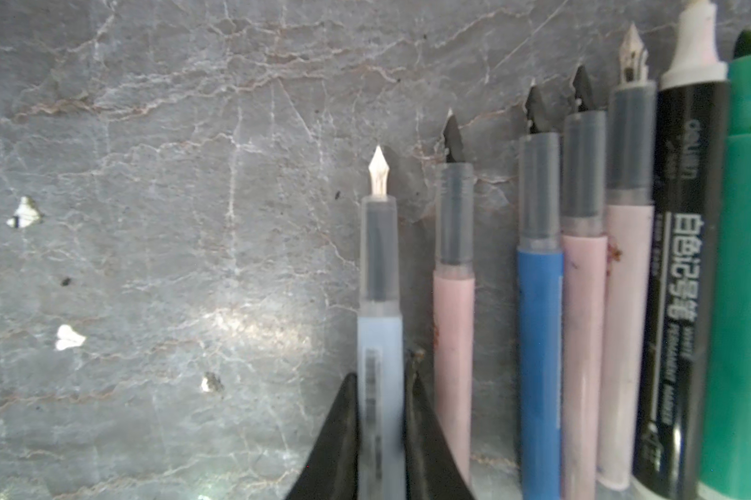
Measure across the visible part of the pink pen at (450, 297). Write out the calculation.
Actual size: about 1.1 cm
Edges: (433, 297), (473, 297)
Size in pixels = 473 - 433 = 40 px
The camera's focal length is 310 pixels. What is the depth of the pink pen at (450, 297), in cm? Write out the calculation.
Distance from the camera = focal length * actual size / size in pixels = 310 * 1.1 / 40 = 8.5 cm
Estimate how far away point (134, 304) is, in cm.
10.3
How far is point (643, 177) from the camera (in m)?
0.084
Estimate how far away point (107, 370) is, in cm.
10.5
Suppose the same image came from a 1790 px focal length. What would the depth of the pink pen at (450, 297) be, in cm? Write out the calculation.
Distance from the camera = focal length * actual size / size in pixels = 1790 * 1.1 / 40 = 49.2 cm
